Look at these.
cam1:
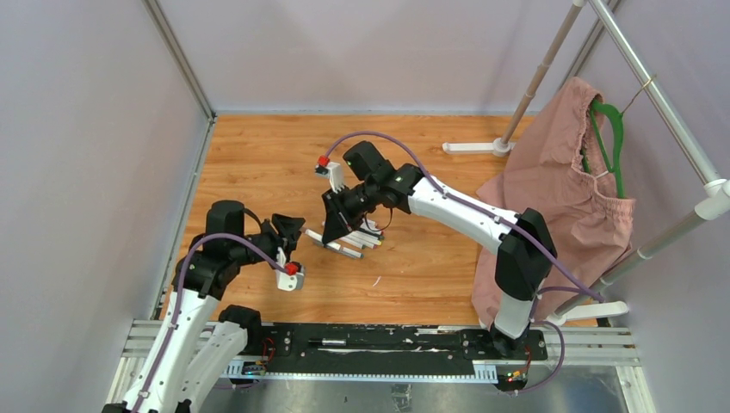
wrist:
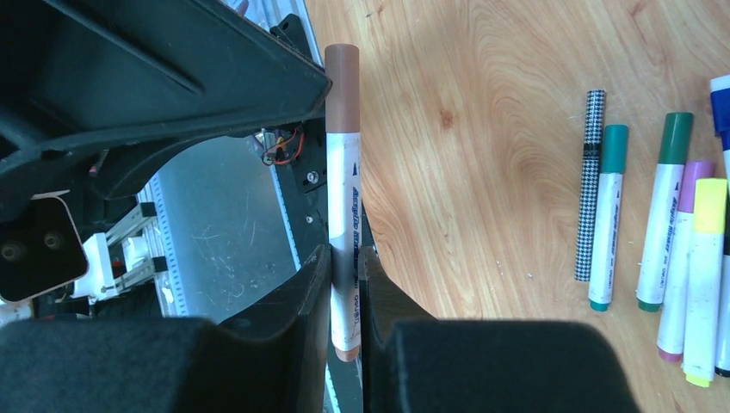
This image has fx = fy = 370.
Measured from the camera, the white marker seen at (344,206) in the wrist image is 5.4 inches away.
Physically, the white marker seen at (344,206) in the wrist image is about 4.7 inches in length.
